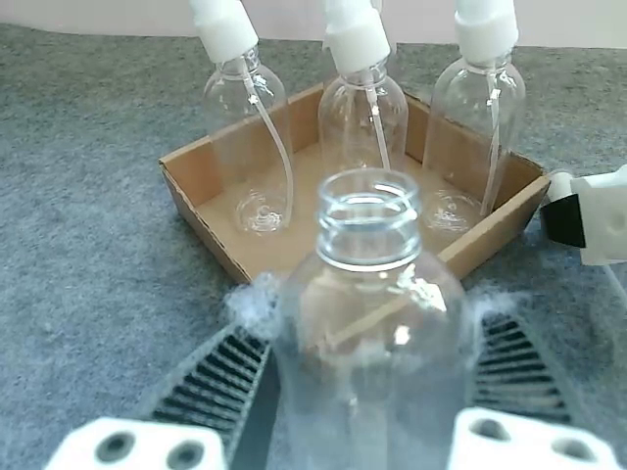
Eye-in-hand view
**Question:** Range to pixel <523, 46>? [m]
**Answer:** 0.397 m

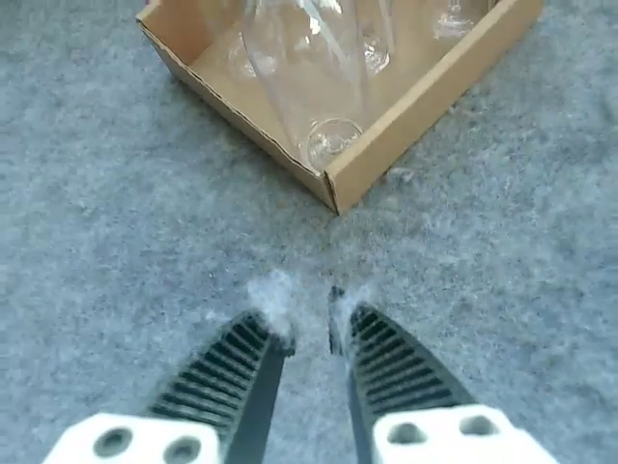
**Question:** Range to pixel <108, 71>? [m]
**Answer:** 0.277 m

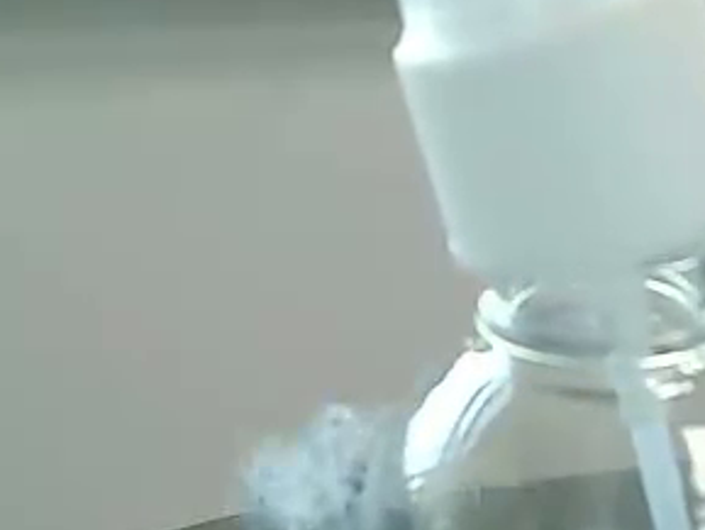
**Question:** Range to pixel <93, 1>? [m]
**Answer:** 0.437 m

